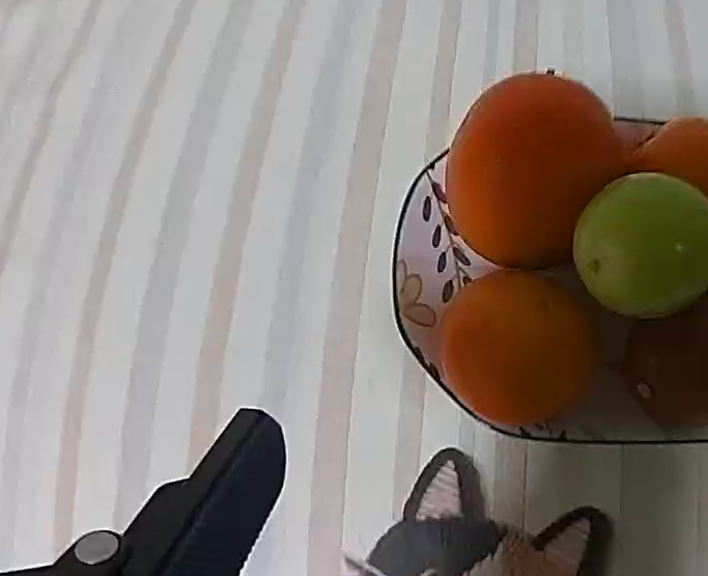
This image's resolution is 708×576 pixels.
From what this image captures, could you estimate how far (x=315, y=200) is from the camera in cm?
32.4

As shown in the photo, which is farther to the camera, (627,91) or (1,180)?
(1,180)

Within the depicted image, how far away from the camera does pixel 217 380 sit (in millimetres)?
303

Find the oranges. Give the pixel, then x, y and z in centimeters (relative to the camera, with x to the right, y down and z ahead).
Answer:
(532, 171), at (6.7, -4.4, 23.1)

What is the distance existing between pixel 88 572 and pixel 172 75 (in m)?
0.343

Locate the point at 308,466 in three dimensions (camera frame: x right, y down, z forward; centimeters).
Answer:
(-2.3, 8.1, 28.4)

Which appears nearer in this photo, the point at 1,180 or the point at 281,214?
the point at 281,214

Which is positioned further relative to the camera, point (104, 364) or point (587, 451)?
point (104, 364)

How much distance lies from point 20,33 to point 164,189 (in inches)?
8.31

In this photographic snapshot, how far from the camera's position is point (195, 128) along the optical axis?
35.0 centimetres

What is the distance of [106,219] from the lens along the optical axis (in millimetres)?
341

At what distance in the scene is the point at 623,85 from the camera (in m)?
0.317

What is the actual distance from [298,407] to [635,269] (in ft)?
0.543

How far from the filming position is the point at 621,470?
25.9cm

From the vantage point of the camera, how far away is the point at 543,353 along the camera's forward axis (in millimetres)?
224

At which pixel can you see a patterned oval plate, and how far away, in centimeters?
[418,301], 27.5 centimeters

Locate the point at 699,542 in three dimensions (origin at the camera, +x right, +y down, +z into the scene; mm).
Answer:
(149, 120, 241)

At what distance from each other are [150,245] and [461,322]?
7.16 inches

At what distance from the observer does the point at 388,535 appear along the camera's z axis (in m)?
0.269

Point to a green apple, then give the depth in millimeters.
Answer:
(648, 244), 196 millimeters
